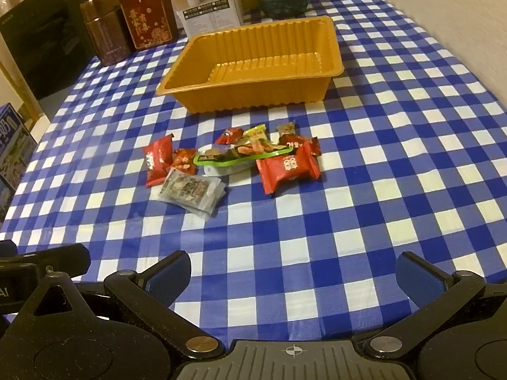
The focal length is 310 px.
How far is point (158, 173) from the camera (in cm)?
38.4
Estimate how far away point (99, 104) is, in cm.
55.7
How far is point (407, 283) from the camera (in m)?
0.113
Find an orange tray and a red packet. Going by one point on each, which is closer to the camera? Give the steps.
Orange tray: pixel (279, 61), depth ≈ 55.3 cm
Red packet: pixel (297, 165), depth ≈ 34.3 cm
Comparison: 34.3 < 55.3
Closer to the camera: red packet
